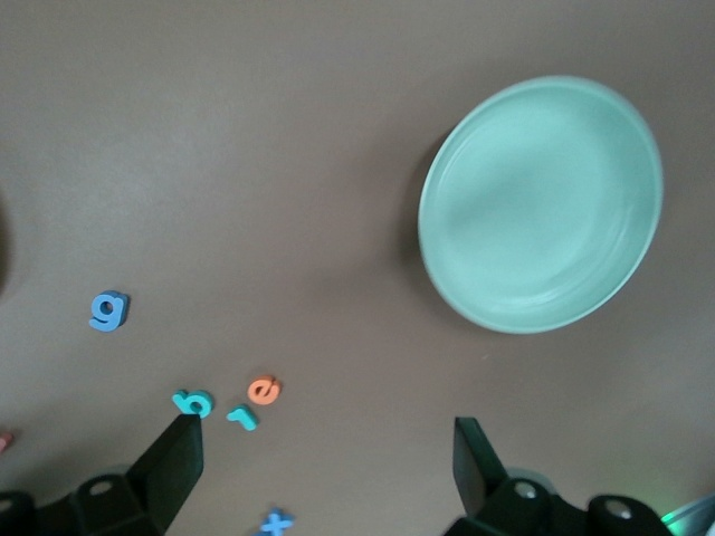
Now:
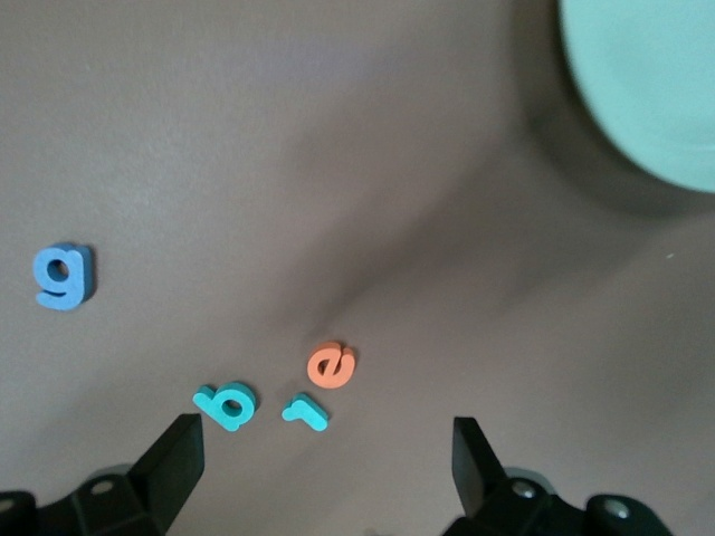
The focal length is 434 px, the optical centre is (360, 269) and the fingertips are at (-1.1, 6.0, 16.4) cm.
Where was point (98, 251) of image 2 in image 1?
[132, 299]
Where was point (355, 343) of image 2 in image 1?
[282, 379]
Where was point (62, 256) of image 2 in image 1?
[110, 300]
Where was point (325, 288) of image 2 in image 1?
[268, 342]
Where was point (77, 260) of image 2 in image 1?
[119, 303]
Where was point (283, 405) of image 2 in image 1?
[228, 410]
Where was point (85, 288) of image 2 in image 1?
[120, 320]
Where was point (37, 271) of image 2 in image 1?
[93, 307]
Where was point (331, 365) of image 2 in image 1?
[264, 390]
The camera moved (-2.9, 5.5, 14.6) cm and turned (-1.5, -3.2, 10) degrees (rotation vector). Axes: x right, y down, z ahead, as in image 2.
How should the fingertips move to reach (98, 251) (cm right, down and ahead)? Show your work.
Same point in image 1: (132, 299)
Lens distortion: small
With the camera's turn undone = (132, 299) rotated by (1.5, 3.2, -10) degrees = (170, 323)
Disparity in x = 170 - 98 = 72 px
Pixels from centre = 170 - 360 = -190 px
Depth = (focal length · move right - pixels from centre · move ahead) / disparity = (434 · (-2.9) - (-190) · 14.6) / 72 = (-1258.6 - (-2774)) / 72 = 1515.4 / 72 = 21.0 cm
Right of the camera = (x - centre x) · depth / focal length = (98 - 360) · 21.0 / 434 = -12.7 cm
Down from the camera = (y - centre y) · depth / focal length = (251 - 269) · 21.0 / 434 = -0.9 cm
Offset = (right, down, depth) - fingertips = (-12.7, -0.9, 21.0) - (-1.1, 6.0, 16.4) = (-11.6, -6.9, 4.6) cm
Between the fingers? no
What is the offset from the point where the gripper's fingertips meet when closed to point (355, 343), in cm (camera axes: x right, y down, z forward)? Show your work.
Same point in image 1: (282, 379)
Lens distortion: small
With the camera's turn undone = (282, 379) rotated by (1.5, 3.2, -10) degrees = (326, 376)
Disparity in y = 376 - 343 = 33 px
Pixels from centre = 376 - 269 = 107 px
Depth = (focal length · move down - pixels from centre · move ahead) / disparity = (434 · 5.5 - 107 · 14.6) / 33 = (2387 - 1562.2) / 33 = 824.8 / 33 = 25.0 cm
Right of the camera = (x - centre x) · depth / focal length = (355 - 360) · 25.0 / 434 = -0.3 cm
Down from the camera = (y - centre y) · depth / focal length = (343 - 269) · 25.0 / 434 = 4.3 cm
Offset = (right, down, depth) - fingertips = (-0.3, 4.3, 25.0) - (-1.1, 6.0, 16.4) = (0.8, -1.7, 8.6) cm
Between the fingers? no
